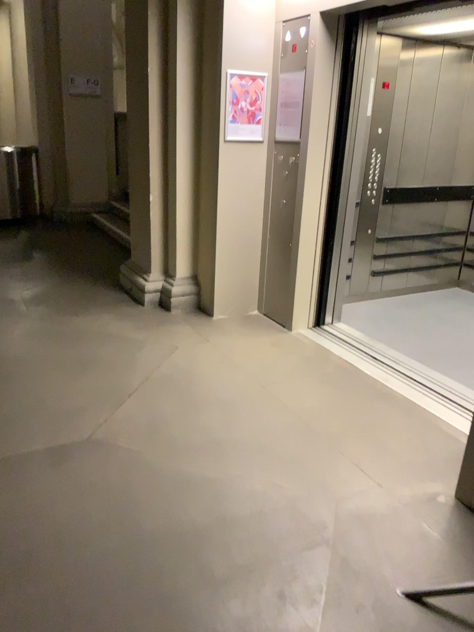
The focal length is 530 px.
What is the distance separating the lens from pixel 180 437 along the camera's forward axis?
2555 mm

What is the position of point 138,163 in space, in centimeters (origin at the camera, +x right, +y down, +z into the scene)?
(-82, -122, 440)

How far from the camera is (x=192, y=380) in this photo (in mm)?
3143

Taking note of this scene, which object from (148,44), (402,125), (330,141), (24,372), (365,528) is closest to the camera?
(365,528)

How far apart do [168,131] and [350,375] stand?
2269mm

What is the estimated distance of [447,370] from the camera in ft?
10.9

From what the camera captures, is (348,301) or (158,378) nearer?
(158,378)

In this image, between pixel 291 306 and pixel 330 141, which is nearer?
pixel 330 141

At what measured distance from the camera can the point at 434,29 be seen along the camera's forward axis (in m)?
3.37

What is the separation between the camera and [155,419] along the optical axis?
2.69 meters

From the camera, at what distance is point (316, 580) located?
5.82 ft

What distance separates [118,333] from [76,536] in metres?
1.97

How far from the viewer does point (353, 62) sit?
3.46m

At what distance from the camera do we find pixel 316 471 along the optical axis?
7.67ft

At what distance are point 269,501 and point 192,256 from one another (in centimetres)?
241

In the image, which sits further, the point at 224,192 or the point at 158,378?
the point at 224,192

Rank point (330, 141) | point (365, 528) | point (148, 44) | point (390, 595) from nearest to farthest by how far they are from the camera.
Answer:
point (390, 595)
point (365, 528)
point (330, 141)
point (148, 44)

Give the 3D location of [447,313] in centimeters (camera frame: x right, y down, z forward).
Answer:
(176, 4, 441)

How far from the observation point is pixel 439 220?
4.81 m

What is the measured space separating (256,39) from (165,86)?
78 cm

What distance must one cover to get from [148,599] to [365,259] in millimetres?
3435

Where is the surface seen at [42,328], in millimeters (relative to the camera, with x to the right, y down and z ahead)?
(-1382, 137, 3758)

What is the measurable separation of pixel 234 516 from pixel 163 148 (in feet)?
9.56
